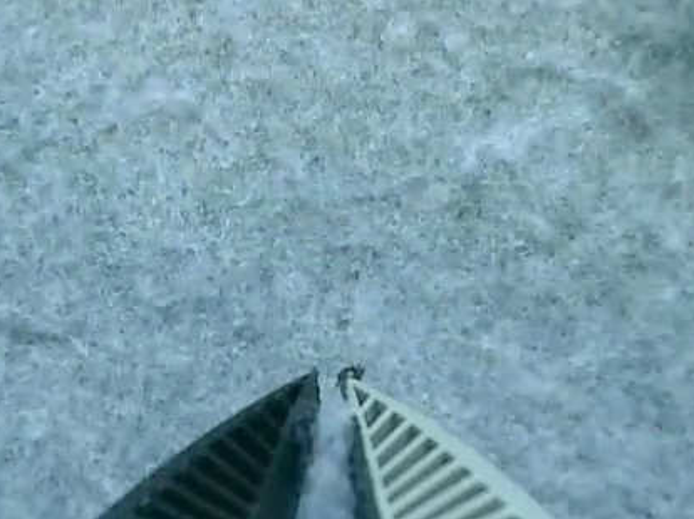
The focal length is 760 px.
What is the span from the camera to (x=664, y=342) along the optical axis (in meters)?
0.136

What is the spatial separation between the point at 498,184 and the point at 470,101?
0.69 inches

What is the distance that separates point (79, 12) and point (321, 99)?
5.5 centimetres

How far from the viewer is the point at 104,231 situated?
0.151 meters

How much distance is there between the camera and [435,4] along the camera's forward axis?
0.500 ft

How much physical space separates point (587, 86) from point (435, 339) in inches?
2.22

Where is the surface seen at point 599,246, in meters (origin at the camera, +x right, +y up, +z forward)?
(0.046, 0.002, 0.141)

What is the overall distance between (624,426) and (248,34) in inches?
4.11

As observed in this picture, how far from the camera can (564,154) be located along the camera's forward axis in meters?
0.144

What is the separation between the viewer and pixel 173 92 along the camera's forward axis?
6.10 inches

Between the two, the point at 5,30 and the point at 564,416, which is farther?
the point at 5,30

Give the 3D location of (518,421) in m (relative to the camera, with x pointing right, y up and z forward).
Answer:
(0.031, -0.029, 0.137)

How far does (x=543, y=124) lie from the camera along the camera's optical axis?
14.6 centimetres

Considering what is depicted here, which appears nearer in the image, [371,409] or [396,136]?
[371,409]

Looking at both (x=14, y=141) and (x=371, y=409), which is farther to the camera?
(x=14, y=141)

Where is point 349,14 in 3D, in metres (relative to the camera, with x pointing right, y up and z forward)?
(0.000, 0.049, 0.154)

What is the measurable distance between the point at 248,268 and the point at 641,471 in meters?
0.080

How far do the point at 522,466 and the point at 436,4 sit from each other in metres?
0.090

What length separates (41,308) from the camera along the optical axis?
0.150 meters

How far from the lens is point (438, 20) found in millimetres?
152

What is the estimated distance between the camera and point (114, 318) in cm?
14.8
